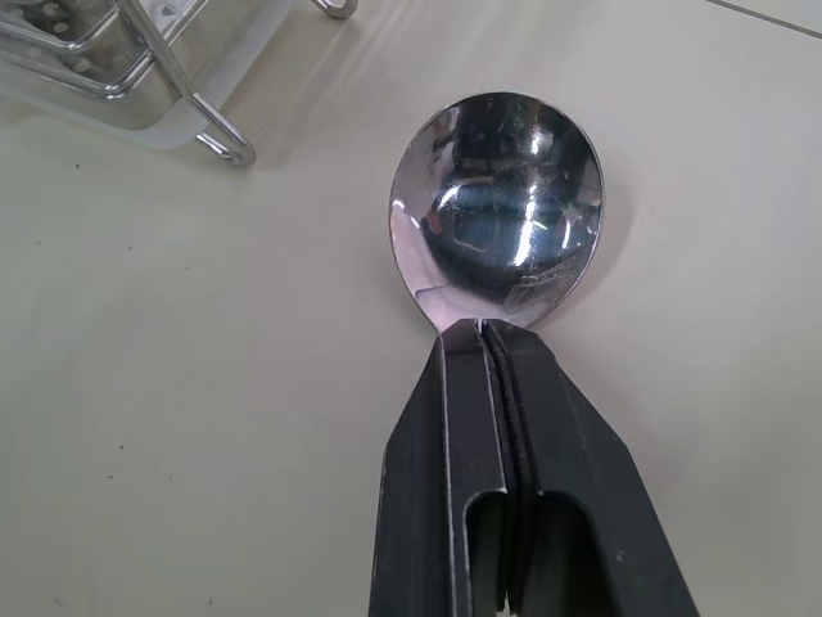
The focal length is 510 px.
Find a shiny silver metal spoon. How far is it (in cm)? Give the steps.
Location: (497, 198)
Edges: (390, 215), (603, 205)
Size in pixels = sqrt((603 - 390)**2 + (215 - 205)**2) = 213 px
True size ~ 4.5 cm
Depth = focal length * true size / size in pixels = 510 * 4.5 / 213 = 10.8 cm
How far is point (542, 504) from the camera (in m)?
0.057
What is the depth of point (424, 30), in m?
0.144
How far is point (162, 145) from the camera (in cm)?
12.1
